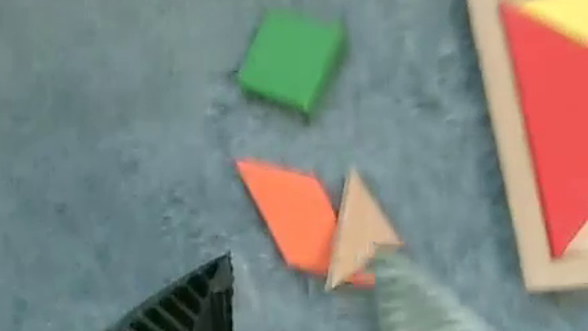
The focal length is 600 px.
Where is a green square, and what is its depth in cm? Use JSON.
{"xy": [296, 51], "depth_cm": 24.5}
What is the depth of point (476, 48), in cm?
22.8
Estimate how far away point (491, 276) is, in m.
0.215
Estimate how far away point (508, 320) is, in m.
0.211
